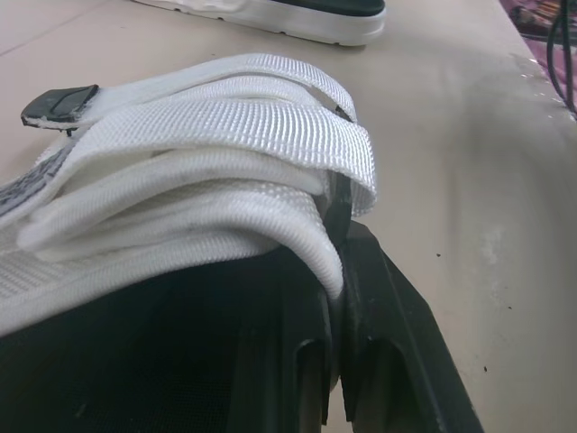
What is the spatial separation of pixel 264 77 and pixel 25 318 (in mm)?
79

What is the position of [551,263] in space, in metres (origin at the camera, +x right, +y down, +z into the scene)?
(0.132, 0.025, 0.177)

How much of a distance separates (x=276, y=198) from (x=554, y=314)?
15.9cm

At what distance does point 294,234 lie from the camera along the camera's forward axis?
60mm

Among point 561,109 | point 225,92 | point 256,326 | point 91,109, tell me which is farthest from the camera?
point 561,109

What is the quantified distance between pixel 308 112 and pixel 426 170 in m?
0.157

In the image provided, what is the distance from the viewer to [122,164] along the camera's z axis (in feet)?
0.219

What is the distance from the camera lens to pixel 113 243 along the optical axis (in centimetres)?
6.9

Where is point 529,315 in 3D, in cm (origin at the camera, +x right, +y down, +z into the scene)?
(10.4, 4.4, 15.3)

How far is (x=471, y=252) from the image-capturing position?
173 millimetres

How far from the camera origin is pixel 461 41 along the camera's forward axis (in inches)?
14.93

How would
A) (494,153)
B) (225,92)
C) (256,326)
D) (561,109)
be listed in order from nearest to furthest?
(256,326) < (225,92) < (494,153) < (561,109)

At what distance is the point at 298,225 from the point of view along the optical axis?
0.061 m

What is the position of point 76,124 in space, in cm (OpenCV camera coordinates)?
(-6.4, -2.7, 10.7)

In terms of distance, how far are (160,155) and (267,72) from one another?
4.5 centimetres

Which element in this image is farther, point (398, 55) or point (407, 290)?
point (398, 55)

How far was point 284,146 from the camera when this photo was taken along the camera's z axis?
6.3cm

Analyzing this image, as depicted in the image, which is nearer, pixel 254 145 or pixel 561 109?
pixel 254 145

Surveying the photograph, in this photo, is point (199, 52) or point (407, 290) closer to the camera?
point (407, 290)

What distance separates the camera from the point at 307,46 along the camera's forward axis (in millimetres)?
292

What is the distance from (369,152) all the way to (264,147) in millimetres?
28

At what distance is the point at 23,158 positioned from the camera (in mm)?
156

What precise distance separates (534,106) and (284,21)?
22.6cm
